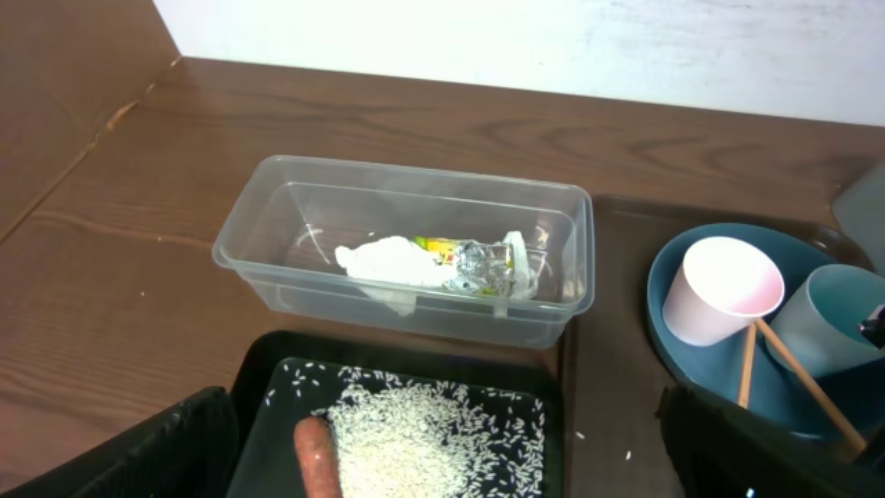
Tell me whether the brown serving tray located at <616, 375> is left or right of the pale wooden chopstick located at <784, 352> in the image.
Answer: left
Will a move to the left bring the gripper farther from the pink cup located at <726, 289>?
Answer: yes
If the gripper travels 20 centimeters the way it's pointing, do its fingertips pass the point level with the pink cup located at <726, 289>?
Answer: no
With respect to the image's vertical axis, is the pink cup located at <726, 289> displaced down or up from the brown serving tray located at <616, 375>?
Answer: up
